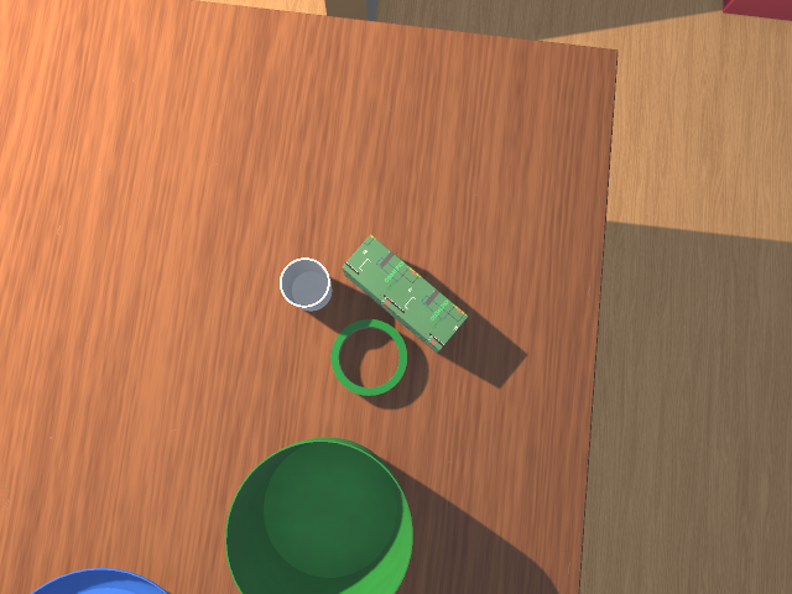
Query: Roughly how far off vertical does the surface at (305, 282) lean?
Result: 89 deg
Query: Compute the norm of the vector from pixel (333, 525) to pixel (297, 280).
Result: 308 millimetres
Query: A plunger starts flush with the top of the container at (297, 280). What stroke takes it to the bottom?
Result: 65 millimetres
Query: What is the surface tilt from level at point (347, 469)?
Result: 0 deg
